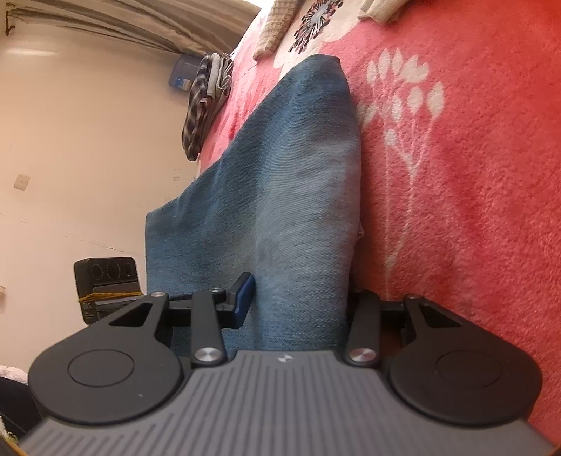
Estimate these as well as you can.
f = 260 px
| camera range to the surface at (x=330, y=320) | 8.7 cm |
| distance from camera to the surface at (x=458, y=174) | 8.7 cm |
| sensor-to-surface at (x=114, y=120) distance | 116.4 cm |
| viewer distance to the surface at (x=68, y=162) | 94.4 cm |
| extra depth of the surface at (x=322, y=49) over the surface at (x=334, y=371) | 15.6 cm |
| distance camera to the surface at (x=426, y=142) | 10.1 cm |
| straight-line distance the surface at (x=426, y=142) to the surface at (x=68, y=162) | 147.9 cm |
